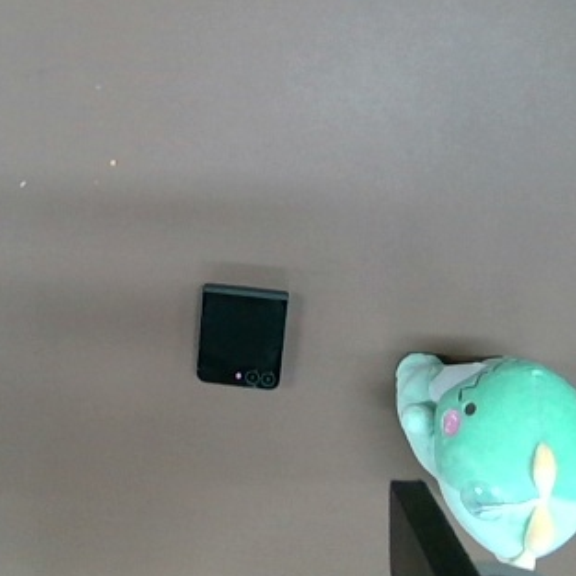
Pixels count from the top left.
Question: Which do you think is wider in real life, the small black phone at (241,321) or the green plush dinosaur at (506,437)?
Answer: the green plush dinosaur

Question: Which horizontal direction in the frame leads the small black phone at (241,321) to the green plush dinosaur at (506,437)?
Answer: right

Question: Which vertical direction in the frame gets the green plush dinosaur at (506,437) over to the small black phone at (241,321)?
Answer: up

